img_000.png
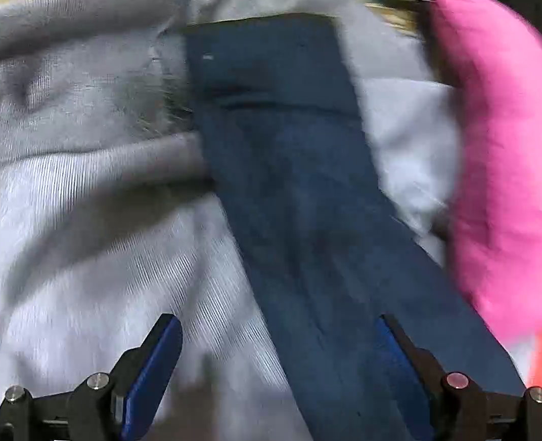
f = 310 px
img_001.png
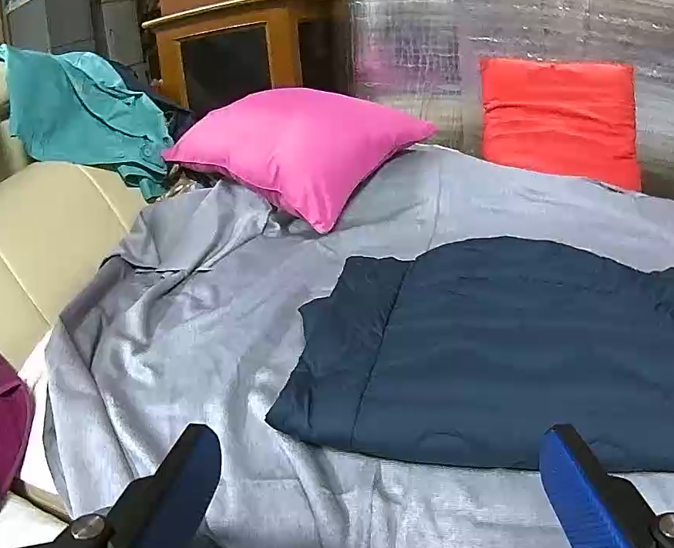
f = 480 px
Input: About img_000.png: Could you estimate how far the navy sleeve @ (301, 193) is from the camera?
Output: 17.5 cm
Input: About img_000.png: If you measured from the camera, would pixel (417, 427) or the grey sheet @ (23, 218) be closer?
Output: Pixel (417, 427)
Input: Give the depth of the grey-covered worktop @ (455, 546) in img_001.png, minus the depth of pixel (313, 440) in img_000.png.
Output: 19.0 cm
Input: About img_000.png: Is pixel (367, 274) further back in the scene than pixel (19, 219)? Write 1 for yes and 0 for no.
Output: 1
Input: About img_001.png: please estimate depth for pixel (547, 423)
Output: 34.5 cm
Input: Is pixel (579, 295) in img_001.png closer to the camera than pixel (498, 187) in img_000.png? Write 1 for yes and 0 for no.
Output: 0
